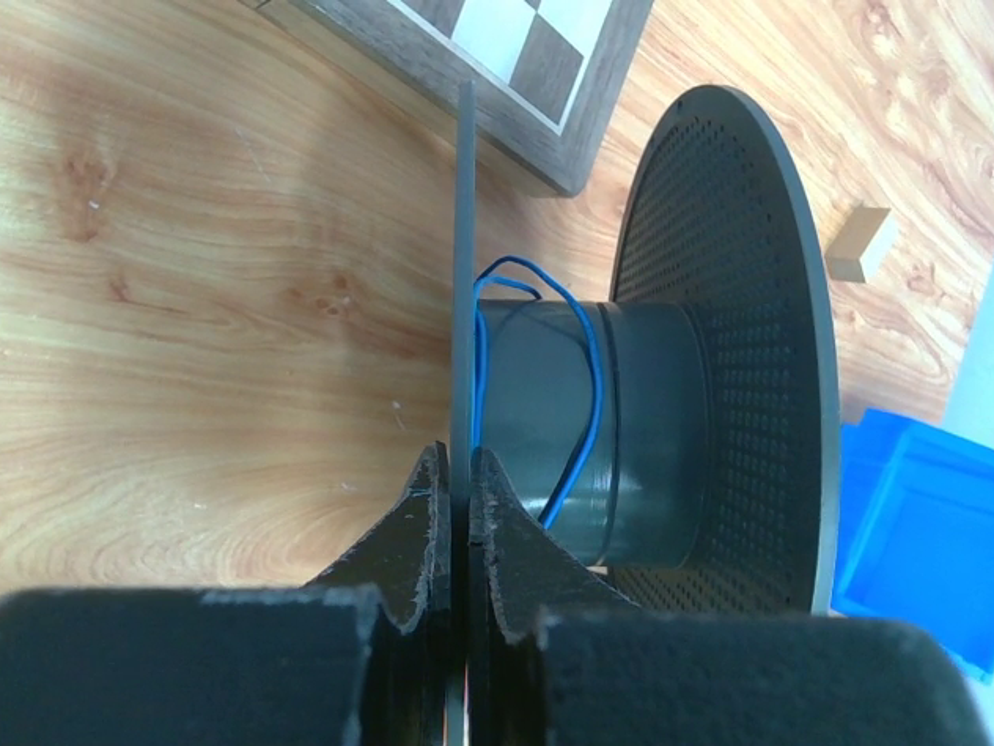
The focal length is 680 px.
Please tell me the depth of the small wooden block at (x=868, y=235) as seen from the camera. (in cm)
It's roughly 46.5 cm from the lens.

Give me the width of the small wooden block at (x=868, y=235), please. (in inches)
My estimate is 1.3 in.

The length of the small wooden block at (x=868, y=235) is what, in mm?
My estimate is 57 mm.

